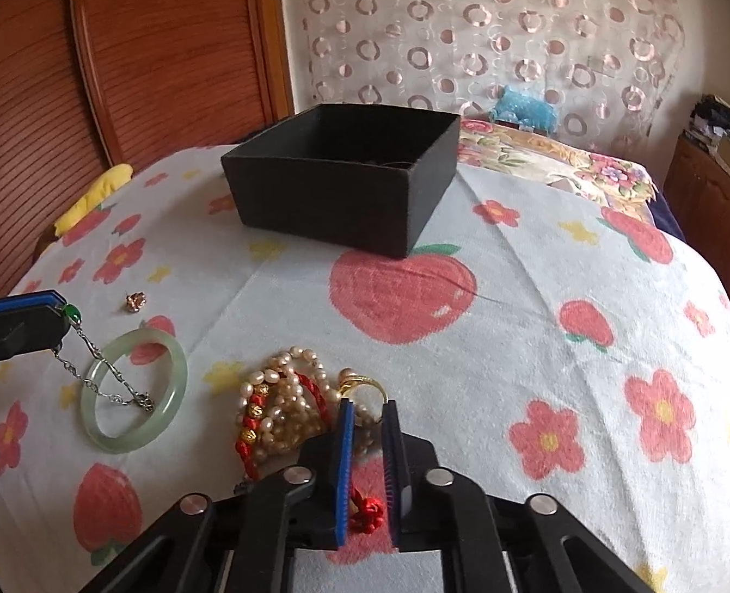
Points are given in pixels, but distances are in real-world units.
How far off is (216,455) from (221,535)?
0.07 metres

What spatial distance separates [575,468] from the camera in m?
0.10

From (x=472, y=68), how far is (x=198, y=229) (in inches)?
77.14

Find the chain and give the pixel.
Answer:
(97, 362)

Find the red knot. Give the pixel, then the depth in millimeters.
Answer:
(366, 516), 95 millimeters

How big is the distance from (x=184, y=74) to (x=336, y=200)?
3.449ft

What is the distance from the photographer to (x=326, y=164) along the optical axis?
0.544ft

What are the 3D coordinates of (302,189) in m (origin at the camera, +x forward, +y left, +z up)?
(0.185, 0.036, 0.062)

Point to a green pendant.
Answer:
(76, 314)

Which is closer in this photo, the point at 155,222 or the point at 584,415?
the point at 584,415

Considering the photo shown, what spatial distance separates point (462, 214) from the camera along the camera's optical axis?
0.738 ft

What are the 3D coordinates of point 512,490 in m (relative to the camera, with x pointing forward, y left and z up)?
(0.101, -0.055, -0.071)

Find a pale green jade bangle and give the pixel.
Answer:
[175,383]

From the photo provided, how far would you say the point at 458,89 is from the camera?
165.8cm

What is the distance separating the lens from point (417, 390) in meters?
0.14

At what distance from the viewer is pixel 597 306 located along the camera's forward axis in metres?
0.16

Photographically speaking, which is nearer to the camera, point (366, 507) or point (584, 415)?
point (366, 507)

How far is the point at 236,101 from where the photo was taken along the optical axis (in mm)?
1034

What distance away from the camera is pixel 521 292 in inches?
6.72

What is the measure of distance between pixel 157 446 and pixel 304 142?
246 millimetres

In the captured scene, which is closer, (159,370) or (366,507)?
(366,507)
